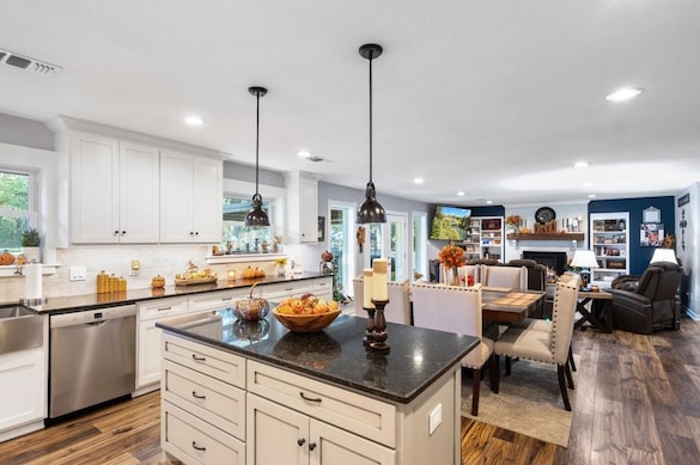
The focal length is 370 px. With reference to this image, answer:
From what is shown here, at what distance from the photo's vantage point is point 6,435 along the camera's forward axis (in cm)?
258

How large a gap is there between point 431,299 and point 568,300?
1117mm

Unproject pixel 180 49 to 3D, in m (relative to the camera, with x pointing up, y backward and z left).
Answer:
(0.98, -1.98, 0.91)

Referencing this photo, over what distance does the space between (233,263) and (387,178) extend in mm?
2728

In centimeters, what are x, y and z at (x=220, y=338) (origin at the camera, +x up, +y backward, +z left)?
(-57, -198, 69)

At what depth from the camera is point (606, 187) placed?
6855 mm

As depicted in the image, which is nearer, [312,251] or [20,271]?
[20,271]

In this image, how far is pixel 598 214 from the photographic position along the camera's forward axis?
9093mm

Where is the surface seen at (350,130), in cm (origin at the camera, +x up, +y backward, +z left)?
(94, -344, 0)

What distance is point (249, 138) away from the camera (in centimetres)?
367

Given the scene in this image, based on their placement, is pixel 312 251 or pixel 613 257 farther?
pixel 613 257

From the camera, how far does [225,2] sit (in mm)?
1597

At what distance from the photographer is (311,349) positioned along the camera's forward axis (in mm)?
1815

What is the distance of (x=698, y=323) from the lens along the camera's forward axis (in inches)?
241

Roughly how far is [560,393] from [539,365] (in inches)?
31.5

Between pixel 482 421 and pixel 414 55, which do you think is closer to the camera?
pixel 414 55

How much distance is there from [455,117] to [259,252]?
320cm

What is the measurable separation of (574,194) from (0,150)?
905 cm

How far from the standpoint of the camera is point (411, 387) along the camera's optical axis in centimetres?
136

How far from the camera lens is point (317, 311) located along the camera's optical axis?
79.0 inches

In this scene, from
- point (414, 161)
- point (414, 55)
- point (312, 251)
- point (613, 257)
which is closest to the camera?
point (414, 55)

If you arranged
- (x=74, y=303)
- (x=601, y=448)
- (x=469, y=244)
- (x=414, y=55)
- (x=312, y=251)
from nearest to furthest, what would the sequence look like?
(x=414, y=55) → (x=601, y=448) → (x=74, y=303) → (x=312, y=251) → (x=469, y=244)

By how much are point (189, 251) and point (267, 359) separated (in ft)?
9.73
